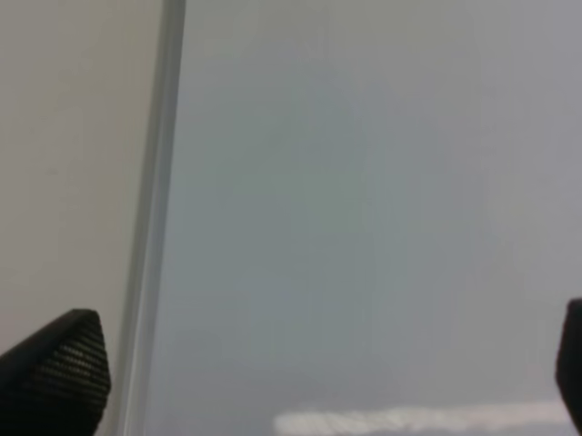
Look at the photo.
Of the pair the spot at pixel [82, 85] and the spot at pixel [37, 225], the one farther out is the spot at pixel [82, 85].
The distance between the camera and the spot at pixel [466, 295] comes out to 39.3 cm.
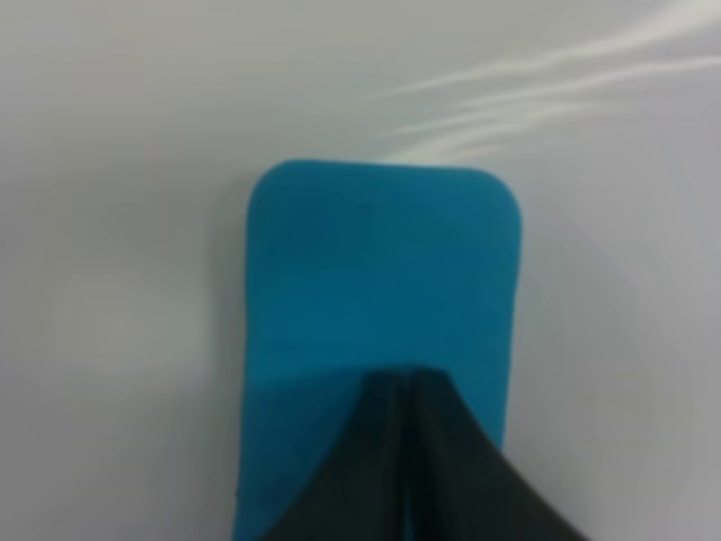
The distance between the camera and the spot at pixel [719, 78] comes out to 12.2 cm.
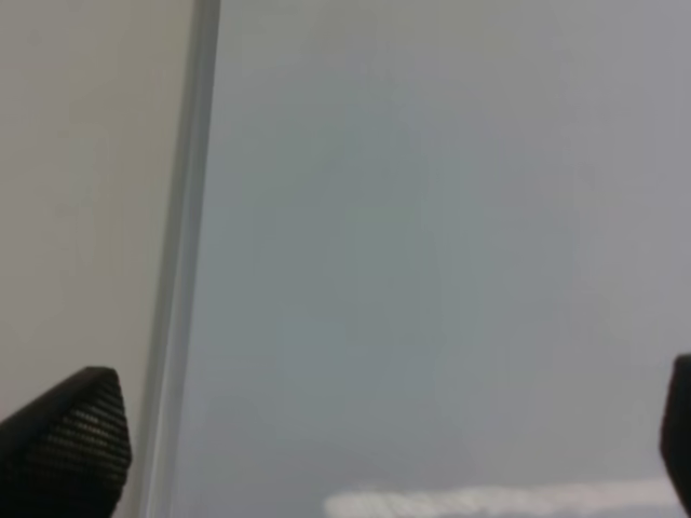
The distance between the camera and the spot at pixel [39, 482] comes out to 9.6 cm.
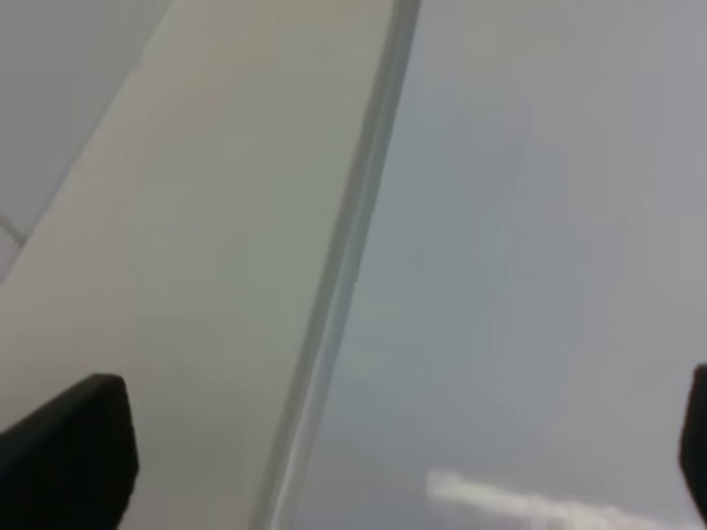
The distance between the camera and the spot at pixel [526, 184] comes out to 47.8 cm.
